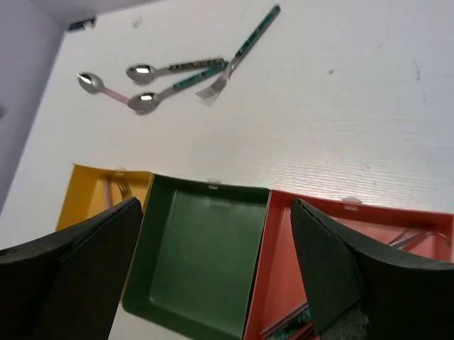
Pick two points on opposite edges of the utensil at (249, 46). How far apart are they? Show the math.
Actual size ≈ 19.3 cm
Opposite edges: (203, 98), (277, 16)
Apparent size = √((277 - 203)² + (98 - 16)²) = 110 px
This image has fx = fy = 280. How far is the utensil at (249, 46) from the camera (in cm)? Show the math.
Distance = focal length × actual size / apparent size = 280 × 19.3 / 110 = 49.1 cm
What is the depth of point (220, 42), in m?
0.516
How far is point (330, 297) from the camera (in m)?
0.093
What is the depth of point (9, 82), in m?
0.679
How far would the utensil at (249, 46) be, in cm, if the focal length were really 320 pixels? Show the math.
Distance = focal length × actual size / apparent size = 320 × 19.3 / 110 = 56.1 cm
